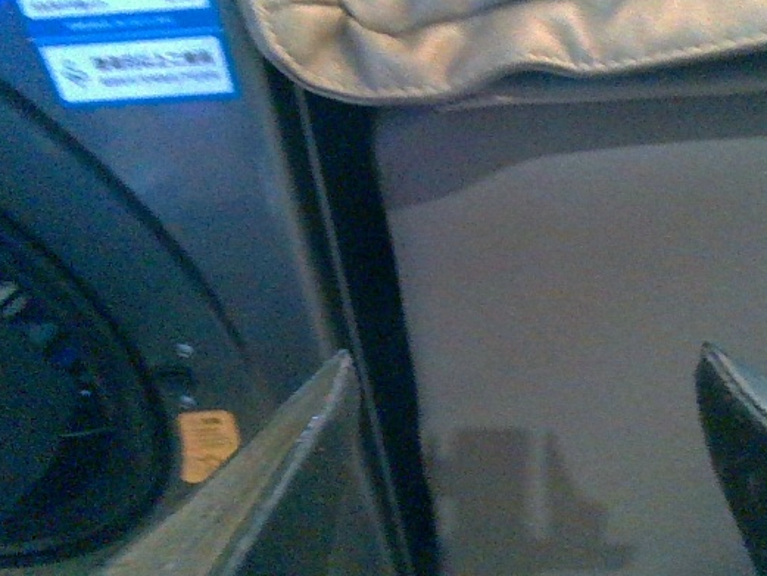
Q: Horizontal alignment with the machine at column 127, row 236 requires moving which way, left or right?
Options: right | left
A: left
Q: How far is the machine at column 127, row 236 in front of your fingers, counting only the gripper's forward direction?
Options: 22.4 cm | 13.7 cm
A: 13.7 cm
